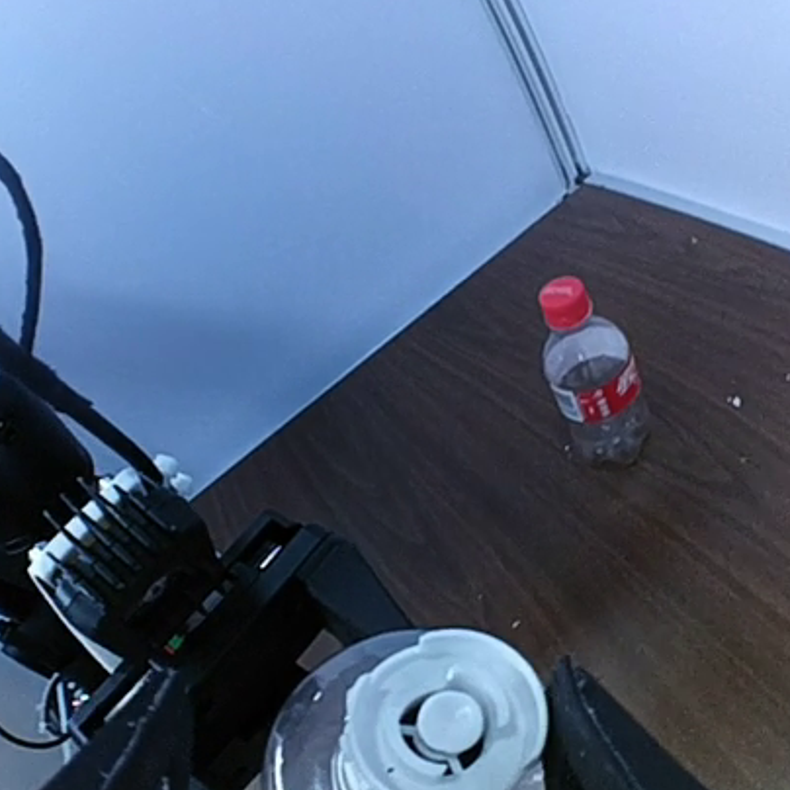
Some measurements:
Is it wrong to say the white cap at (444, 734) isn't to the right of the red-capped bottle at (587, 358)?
No.
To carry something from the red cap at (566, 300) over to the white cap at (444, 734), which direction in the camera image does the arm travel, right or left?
Left.
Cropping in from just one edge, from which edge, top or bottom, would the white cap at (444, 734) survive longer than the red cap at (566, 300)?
Top.
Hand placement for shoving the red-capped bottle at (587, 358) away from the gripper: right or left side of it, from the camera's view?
Left.
